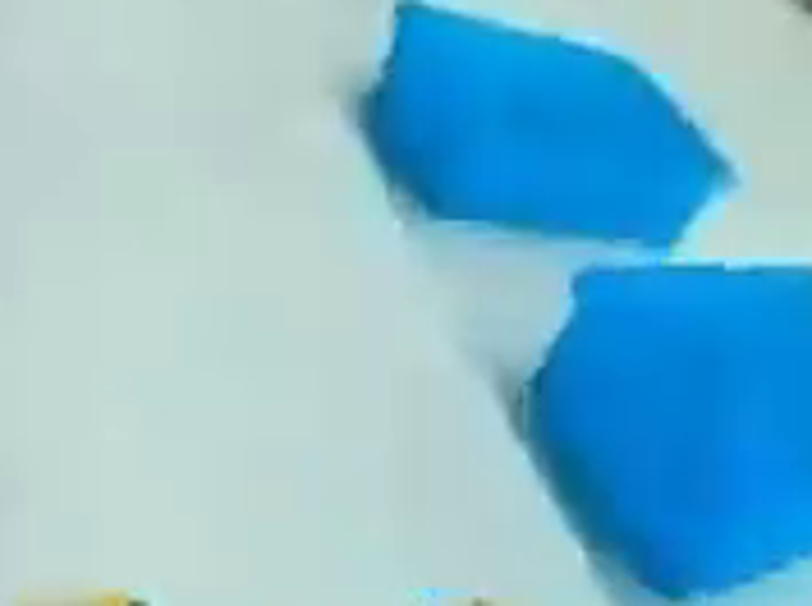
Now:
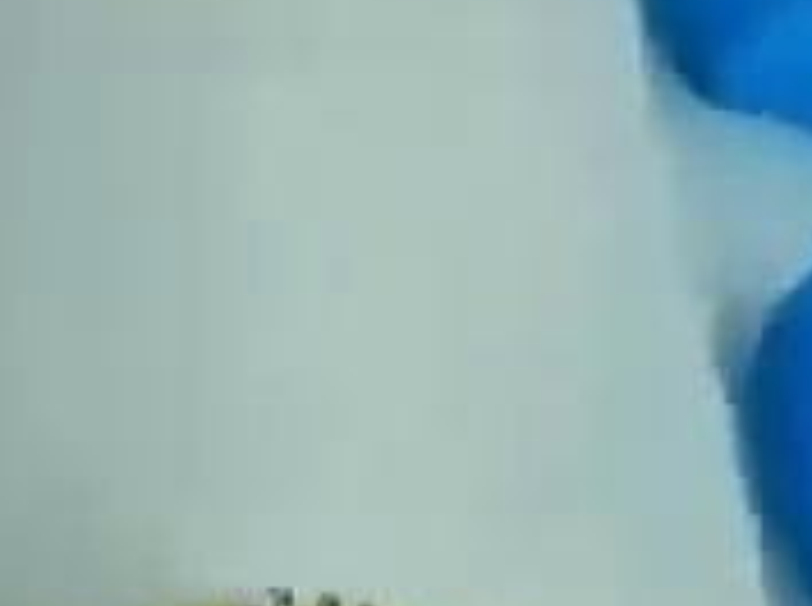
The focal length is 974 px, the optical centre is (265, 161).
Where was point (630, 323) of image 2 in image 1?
[422, 393]
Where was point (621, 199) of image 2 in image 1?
[389, 302]
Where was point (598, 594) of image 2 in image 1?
[463, 595]
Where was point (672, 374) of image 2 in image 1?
[466, 426]
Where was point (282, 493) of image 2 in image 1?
[189, 561]
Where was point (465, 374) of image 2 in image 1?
[305, 449]
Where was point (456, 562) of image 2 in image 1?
[344, 590]
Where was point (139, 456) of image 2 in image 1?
[64, 550]
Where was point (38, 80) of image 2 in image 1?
out of view
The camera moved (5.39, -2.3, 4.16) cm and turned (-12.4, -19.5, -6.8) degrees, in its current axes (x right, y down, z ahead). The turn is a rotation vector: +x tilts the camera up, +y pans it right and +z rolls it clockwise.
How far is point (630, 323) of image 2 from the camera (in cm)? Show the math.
Match in image 1: (422, 393)
Lens distortion: too large to triangulate
Depth by eye ≈ 26.7 cm
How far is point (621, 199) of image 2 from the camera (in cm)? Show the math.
Match in image 1: (389, 302)
Lens distortion: too large to triangulate
Depth by eye ≈ 29.8 cm
